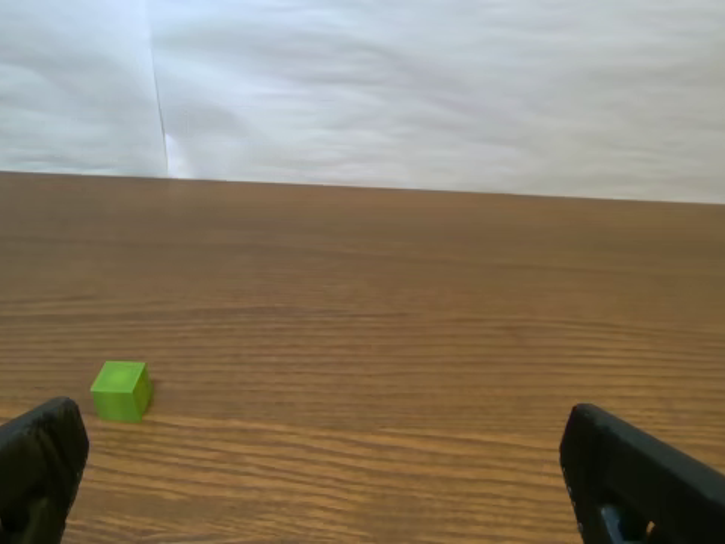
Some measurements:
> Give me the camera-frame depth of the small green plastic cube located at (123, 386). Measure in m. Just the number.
0.300
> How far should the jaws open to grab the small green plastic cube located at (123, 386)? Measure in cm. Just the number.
3.6
